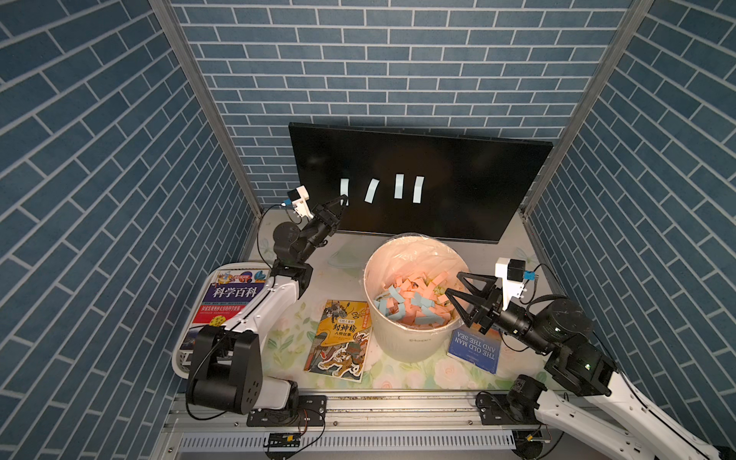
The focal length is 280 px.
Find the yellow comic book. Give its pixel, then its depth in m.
(339, 348), 0.837 m
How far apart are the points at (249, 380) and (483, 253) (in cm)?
90.5
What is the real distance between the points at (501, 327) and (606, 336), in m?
0.556
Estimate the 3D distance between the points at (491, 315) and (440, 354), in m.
0.405
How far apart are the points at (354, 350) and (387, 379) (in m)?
0.125
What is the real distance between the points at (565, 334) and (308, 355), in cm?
68.1
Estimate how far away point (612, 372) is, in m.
0.472
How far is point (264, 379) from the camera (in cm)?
54.4
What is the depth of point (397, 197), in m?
0.735
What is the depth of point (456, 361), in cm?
83.5
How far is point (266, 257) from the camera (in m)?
1.077
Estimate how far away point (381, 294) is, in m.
0.825
